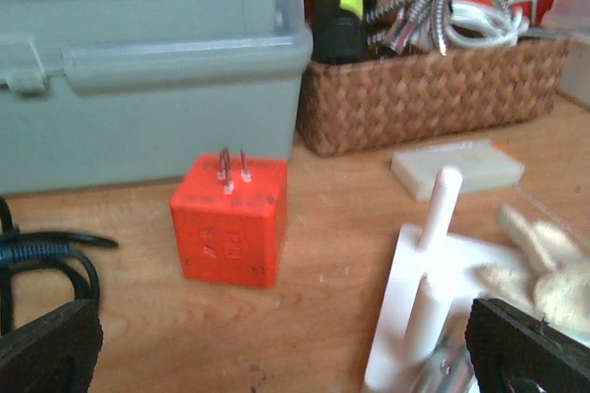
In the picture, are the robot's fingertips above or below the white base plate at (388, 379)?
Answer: The robot's fingertips appear above the white base plate at (388, 379) in the picture.
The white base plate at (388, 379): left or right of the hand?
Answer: For the white base plate at (388, 379), it's right.
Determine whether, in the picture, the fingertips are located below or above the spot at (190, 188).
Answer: The fingertips appear below the spot at (190, 188) in the picture.
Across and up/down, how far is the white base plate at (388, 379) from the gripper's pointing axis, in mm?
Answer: It's 49 mm right and 87 mm down.
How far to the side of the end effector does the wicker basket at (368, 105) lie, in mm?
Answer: 73 mm right.
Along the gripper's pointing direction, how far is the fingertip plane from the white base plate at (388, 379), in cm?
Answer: About 4.9 cm, forward only.
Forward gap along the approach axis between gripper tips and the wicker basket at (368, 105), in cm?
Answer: Estimated 26.0 cm.
